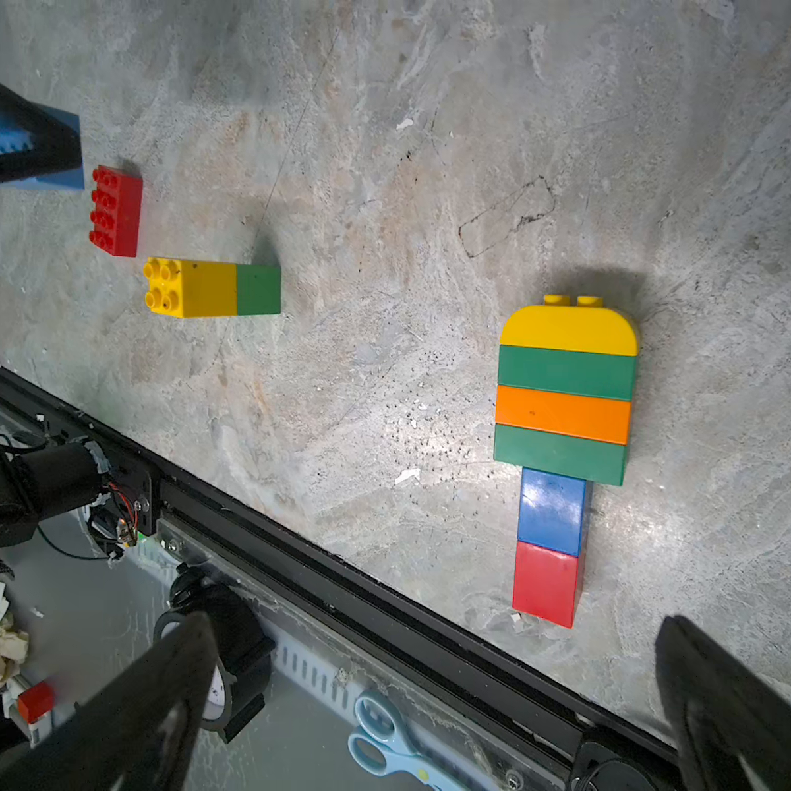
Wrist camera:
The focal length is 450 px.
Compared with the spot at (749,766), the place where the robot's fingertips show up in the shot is higher.
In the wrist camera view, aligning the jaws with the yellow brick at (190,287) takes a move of 15 cm left and 2 cm up.
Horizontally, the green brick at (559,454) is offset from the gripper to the right.
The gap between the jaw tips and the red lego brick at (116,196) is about 43 cm.
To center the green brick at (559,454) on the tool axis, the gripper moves 6 cm right and 4 cm down.
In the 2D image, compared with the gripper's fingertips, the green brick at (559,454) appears higher.
